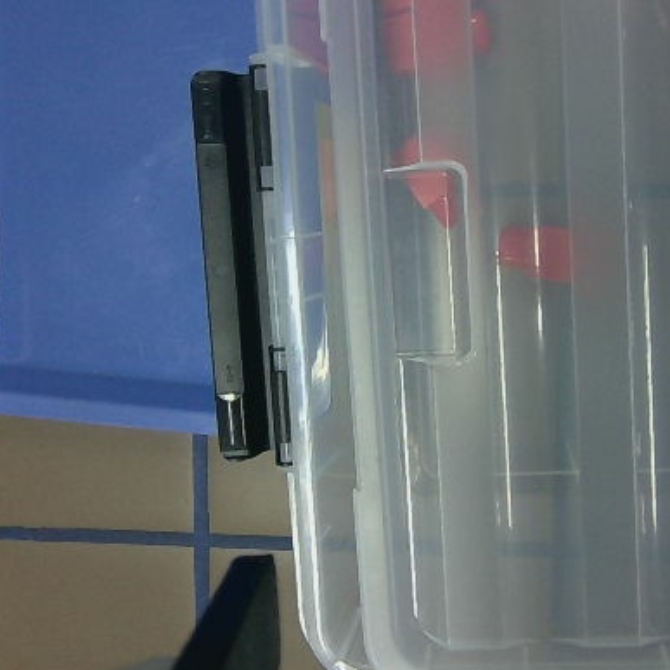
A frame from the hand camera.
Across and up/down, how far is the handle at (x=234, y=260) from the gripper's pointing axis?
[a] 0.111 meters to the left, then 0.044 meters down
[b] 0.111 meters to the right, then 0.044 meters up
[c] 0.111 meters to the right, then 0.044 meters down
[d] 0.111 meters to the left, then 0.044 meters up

d

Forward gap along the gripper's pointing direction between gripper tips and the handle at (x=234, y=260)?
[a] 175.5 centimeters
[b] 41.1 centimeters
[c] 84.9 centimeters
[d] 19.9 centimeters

d

